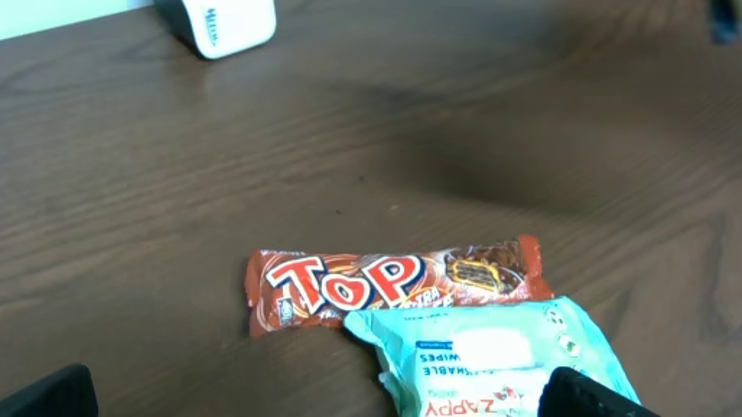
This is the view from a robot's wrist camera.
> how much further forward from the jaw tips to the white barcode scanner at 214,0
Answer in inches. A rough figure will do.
15 inches
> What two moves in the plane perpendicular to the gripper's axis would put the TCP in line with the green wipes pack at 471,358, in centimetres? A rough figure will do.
right: 7 centimetres, then down: 7 centimetres
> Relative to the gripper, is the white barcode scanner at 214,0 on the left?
yes
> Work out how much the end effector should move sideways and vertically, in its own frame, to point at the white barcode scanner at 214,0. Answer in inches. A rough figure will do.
left: 4 inches, then up: 3 inches
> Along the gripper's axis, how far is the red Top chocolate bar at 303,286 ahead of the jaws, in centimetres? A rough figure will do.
15 centimetres
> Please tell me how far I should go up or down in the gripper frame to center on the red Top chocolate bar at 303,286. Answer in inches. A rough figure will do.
down: 3 inches
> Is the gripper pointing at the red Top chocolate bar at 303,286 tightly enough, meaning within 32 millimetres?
no
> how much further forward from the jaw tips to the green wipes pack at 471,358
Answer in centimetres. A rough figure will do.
9 centimetres
